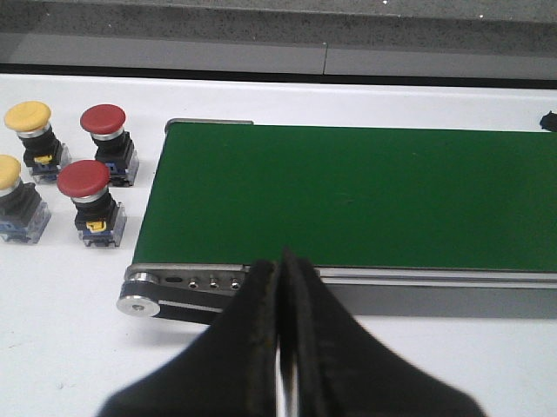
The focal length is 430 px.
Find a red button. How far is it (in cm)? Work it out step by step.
Position in the image: (103, 119)
Endpoints: (80, 119), (124, 119)
Span in the image = 124 - 80 = 44 px
Physical span ≈ 3.7 cm
Depth = focal length * physical span / span in the image = 430 * 3.7 / 44 = 36.2 cm
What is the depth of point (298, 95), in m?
0.536
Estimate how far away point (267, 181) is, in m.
0.344
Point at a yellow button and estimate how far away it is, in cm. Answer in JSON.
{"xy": [28, 116], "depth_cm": 37.6}
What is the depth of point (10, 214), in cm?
35.0
